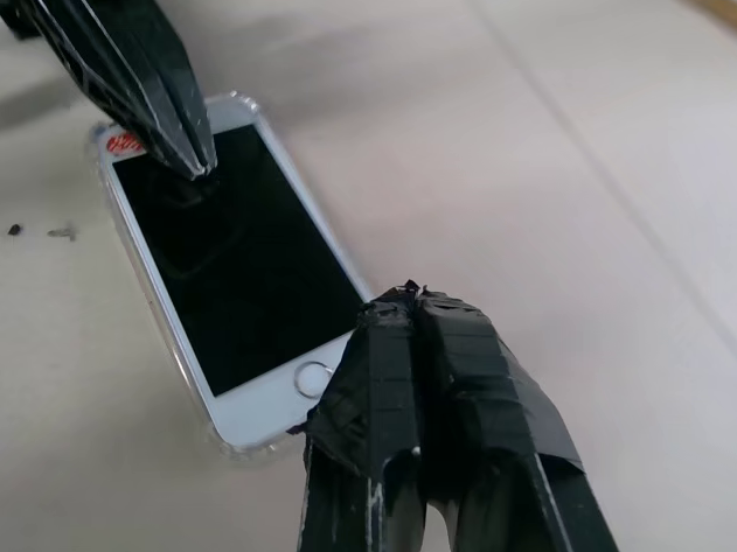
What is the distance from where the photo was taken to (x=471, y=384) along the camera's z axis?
2.52 inches

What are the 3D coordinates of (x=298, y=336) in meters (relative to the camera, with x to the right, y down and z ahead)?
(-0.021, 0.018, 0.138)

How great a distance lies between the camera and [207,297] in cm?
13.8

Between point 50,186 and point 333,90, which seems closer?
point 50,186

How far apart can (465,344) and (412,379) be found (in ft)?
0.035

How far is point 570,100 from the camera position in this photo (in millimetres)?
206

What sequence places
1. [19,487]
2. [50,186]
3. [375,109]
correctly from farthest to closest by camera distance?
[375,109] → [50,186] → [19,487]

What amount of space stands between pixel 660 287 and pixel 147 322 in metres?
0.176

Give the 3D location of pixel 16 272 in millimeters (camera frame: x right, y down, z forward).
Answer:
(-103, -1, 133)

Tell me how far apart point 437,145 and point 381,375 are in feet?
0.444

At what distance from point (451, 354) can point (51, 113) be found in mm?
164

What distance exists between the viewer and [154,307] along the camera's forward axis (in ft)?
0.454

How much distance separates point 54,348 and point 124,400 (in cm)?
2.6

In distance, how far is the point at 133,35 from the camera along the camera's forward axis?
125mm

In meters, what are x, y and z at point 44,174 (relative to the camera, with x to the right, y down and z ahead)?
(-0.104, -0.033, 0.146)

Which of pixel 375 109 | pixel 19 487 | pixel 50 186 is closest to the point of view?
pixel 19 487

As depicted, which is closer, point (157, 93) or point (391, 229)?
point (157, 93)

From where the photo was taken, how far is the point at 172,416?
0.404 feet

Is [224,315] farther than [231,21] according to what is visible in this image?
No

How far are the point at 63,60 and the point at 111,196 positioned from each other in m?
0.040

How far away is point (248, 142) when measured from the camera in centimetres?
16.5

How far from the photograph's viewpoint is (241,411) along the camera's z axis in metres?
0.125

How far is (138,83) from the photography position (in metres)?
0.125
